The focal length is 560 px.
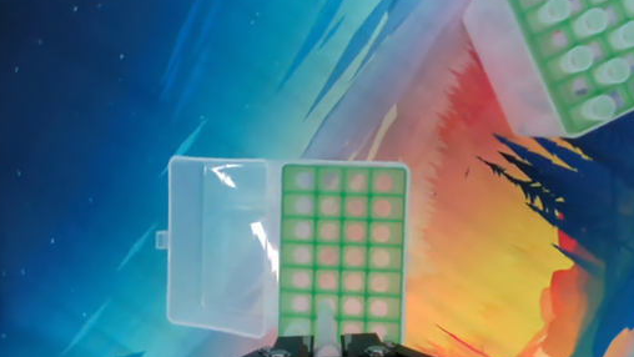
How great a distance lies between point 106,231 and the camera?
0.524m

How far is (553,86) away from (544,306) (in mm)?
229

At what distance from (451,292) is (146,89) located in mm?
333

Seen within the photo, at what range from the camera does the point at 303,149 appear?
0.512 meters

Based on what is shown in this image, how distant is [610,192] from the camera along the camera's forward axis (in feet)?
1.638

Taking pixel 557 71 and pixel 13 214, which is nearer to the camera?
pixel 557 71

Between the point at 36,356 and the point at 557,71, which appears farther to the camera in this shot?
the point at 36,356

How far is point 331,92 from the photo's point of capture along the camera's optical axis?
0.509m

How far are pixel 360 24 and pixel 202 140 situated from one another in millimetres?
176

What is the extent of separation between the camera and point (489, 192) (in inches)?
19.88

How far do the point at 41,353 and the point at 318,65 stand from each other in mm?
369

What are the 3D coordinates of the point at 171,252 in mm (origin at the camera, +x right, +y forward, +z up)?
(-134, 522, -69)

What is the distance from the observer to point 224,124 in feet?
1.690

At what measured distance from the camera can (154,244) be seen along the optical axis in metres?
0.523

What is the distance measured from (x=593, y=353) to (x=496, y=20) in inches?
12.41

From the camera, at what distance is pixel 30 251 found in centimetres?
52.8

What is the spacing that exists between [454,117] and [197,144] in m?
0.233

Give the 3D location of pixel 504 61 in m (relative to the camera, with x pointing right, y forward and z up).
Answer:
(0.144, 0.433, 0.090)

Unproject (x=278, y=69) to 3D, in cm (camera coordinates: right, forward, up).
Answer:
(-3.4, 51.1, 9.8)

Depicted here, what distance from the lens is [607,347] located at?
505 mm
